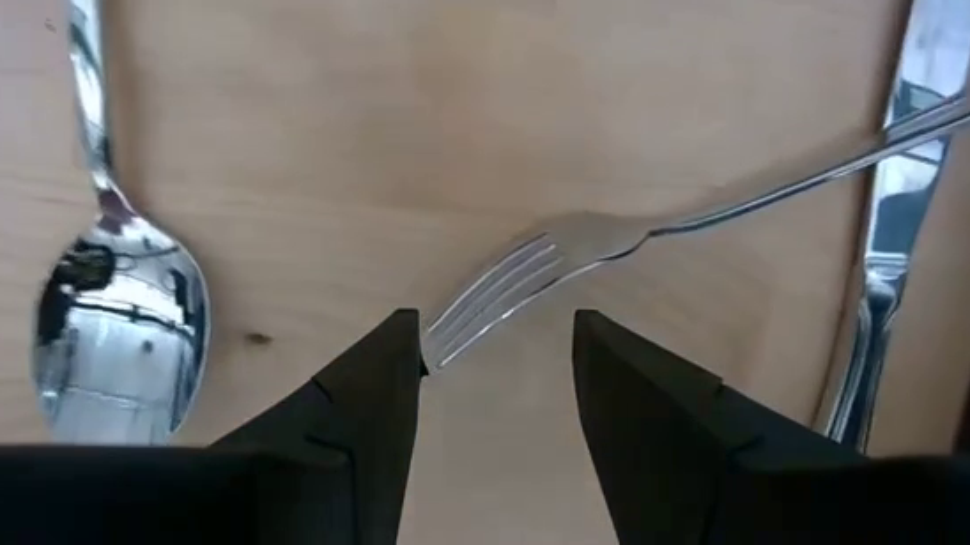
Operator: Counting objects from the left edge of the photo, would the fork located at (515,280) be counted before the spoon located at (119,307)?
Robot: no
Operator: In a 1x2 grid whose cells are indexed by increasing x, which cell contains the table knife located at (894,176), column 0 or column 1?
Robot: column 1
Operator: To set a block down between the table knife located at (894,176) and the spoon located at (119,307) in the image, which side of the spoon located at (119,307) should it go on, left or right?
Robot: right
